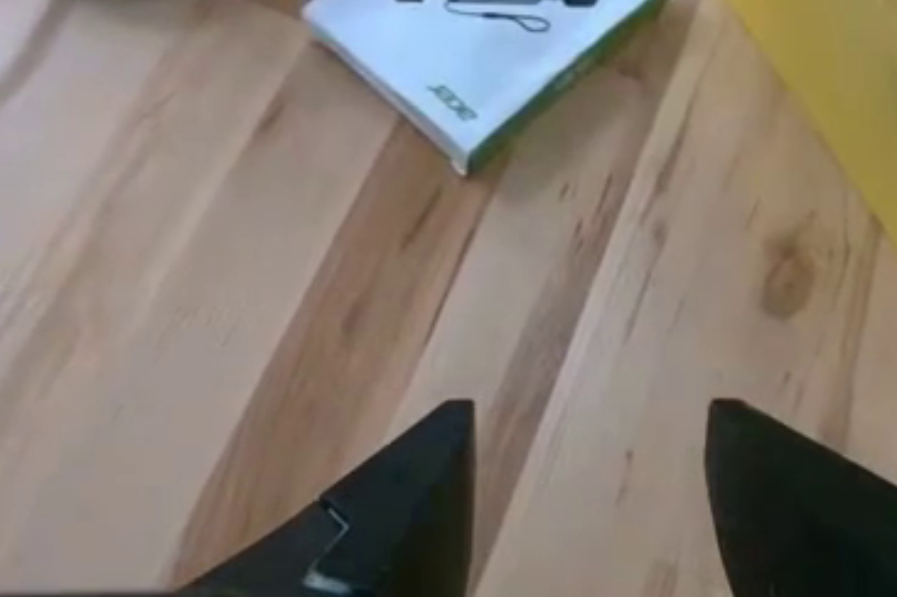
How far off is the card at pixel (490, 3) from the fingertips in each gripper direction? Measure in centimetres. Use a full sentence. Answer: Getting the fingertips onto the card at pixel (490, 3) requires moving 2.8 cm left, 6.0 cm up and 22.8 cm forward.
